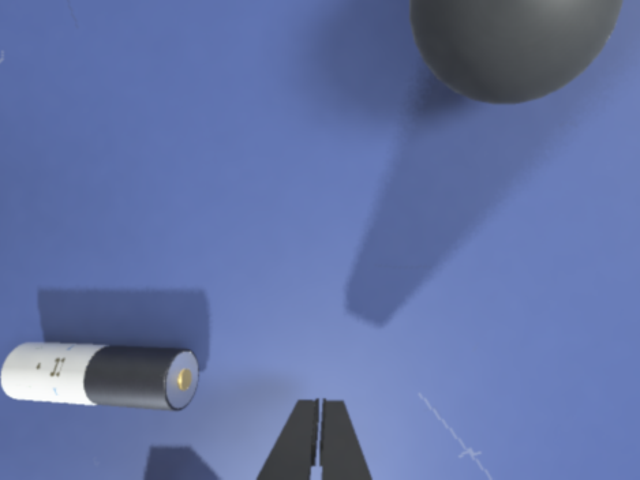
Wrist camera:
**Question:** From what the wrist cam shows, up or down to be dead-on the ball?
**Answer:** The answer is up.

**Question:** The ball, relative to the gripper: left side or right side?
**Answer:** The answer is right.

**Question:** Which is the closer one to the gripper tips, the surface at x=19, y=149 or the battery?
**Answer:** Should be the battery.

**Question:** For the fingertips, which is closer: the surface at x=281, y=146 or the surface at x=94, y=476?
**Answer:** The surface at x=281, y=146 is the nearer one.

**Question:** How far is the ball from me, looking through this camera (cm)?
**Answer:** Roughly 8.7 cm from the viewpoint.

